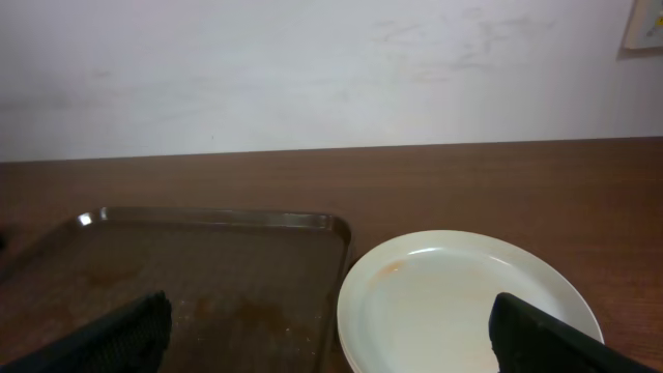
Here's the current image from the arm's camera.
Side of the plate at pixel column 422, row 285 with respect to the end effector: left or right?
right
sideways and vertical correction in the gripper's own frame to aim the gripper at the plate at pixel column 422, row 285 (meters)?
right 0.086, down 0.145
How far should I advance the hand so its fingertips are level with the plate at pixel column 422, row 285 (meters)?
0.176
